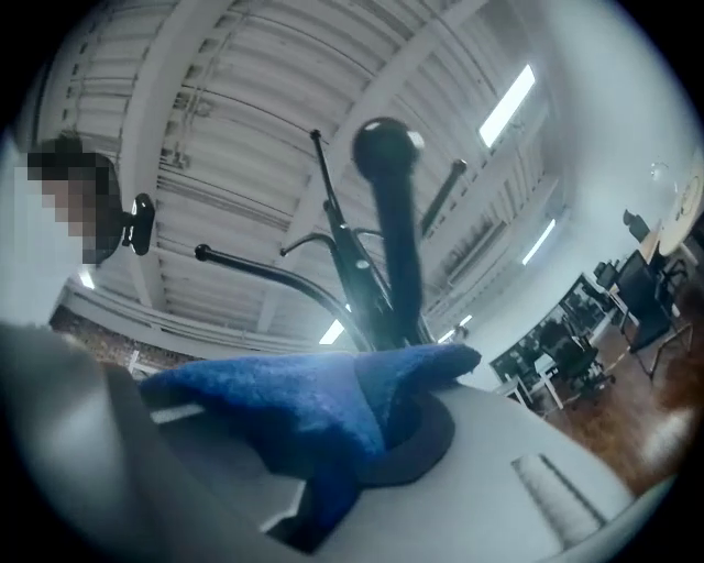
The spot at pixel 498,356 or the spot at pixel 282,330, farther from camera?
the spot at pixel 498,356
Any idea how far the spot at pixel 426,202 is from the spot at pixel 245,243 in centimetres? A rough figure will do. Spell it out.
two hundred seventeen centimetres
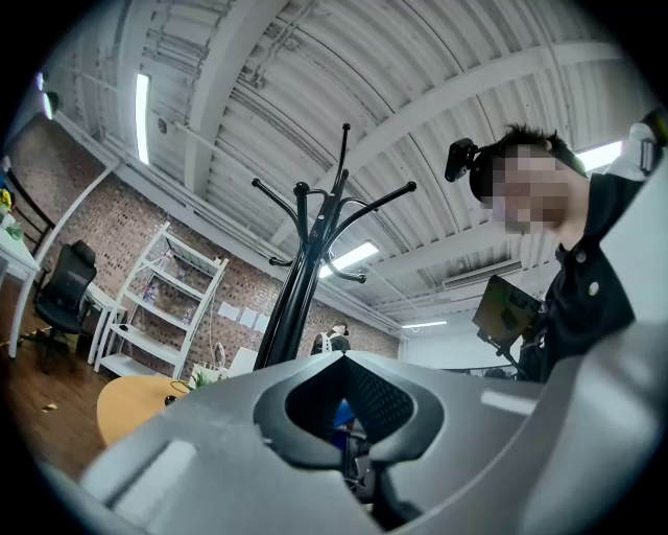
The spot at pixel 422,253 or the rack seen at 309,266, farther from camera?
the spot at pixel 422,253
Any idea how far the rack seen at 309,266 is from the spot at pixel 370,182 in centimetres? A rough figure will do. Spell it out.
one hundred eighty-two centimetres
